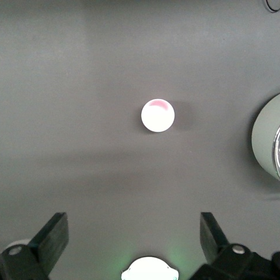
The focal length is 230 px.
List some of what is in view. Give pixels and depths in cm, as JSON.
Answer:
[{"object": "grey-green pot", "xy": [265, 137], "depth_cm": 51.2}, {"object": "pink cup", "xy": [159, 115], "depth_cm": 54.0}]

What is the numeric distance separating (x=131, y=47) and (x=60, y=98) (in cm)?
23.1

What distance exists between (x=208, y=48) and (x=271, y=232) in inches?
22.37

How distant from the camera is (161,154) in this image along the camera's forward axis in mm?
631

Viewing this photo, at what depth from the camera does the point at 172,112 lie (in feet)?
1.74

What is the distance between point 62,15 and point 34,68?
153mm

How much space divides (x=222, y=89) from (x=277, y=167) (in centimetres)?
22.9

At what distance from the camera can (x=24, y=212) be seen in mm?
712

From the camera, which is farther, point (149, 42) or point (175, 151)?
point (175, 151)

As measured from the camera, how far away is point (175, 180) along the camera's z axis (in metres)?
0.65

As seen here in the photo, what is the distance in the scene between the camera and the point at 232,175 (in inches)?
24.92

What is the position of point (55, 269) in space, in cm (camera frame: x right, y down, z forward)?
(-28.9, 44.2, 76.6)

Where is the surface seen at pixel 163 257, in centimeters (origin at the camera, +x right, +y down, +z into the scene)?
(7.6, 38.0, 72.3)

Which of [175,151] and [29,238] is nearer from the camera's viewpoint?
[175,151]

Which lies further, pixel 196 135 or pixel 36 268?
pixel 196 135

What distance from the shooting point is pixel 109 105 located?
23.82 inches

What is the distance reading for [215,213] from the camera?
0.67 m

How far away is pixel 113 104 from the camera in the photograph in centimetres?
60.4
